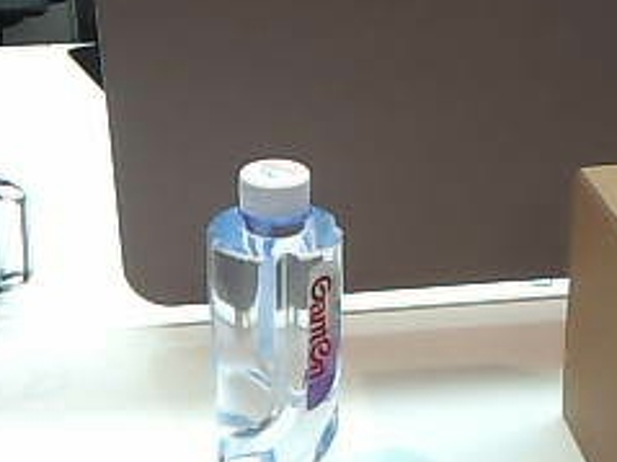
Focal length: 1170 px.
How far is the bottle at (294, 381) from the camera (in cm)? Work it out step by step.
Physical size ~ 6.0 cm
Endpoints: (215, 381), (339, 381)
Size in the image = 339 - 215 = 124 px
Depth = focal length * physical size / size in the image = 1170 * 6.0 / 124 = 56.6 cm
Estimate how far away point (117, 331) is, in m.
0.867
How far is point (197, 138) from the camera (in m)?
0.787
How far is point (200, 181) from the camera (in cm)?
80.3
